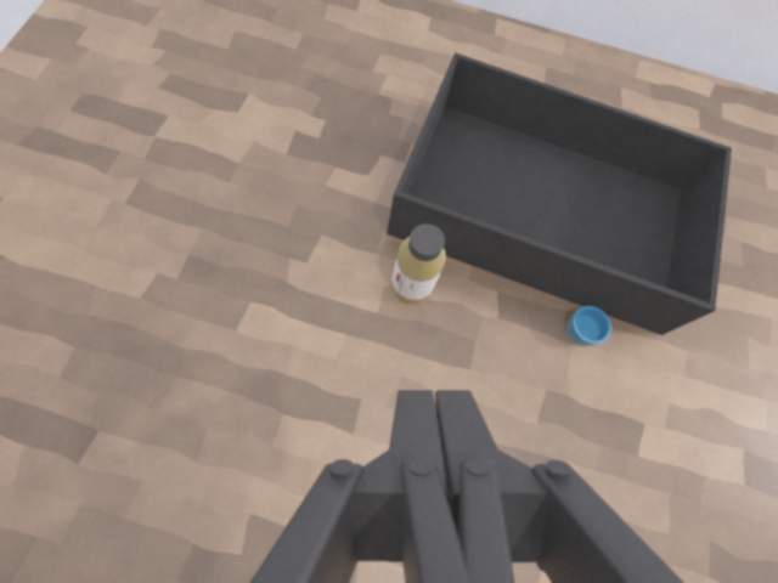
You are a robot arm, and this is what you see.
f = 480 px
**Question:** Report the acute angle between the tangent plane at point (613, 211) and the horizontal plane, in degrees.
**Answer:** 0 degrees

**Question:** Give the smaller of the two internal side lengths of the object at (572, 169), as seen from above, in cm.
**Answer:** 18.8 centimeters

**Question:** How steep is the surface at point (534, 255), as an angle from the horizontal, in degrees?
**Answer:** 90 degrees

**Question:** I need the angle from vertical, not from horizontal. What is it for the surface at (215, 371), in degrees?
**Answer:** 90 degrees

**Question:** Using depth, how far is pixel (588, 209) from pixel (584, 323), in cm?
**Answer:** 14.2 centimeters

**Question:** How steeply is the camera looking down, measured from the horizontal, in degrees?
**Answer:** 68 degrees

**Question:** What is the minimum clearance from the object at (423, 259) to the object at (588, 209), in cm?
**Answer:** 2.4 centimeters

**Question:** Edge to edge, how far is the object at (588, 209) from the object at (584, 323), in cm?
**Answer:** 0.7 centimeters

